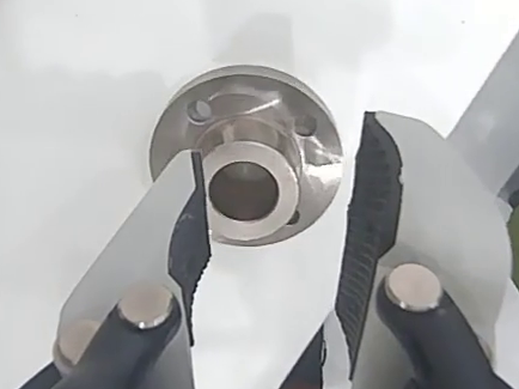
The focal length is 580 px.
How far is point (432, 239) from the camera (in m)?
0.096
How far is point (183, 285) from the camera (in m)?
0.097
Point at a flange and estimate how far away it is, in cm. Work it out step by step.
Location: (240, 101)
Edges: (184, 86), (317, 219)
Size in the image = √((317 − 184)² + (219 − 86)²) = 188 px
True size ≈ 5.4 cm
Depth = focal length × true size ÷ size in the image = 580 × 5.4 ÷ 188 = 16.7 cm
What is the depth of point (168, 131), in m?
0.162
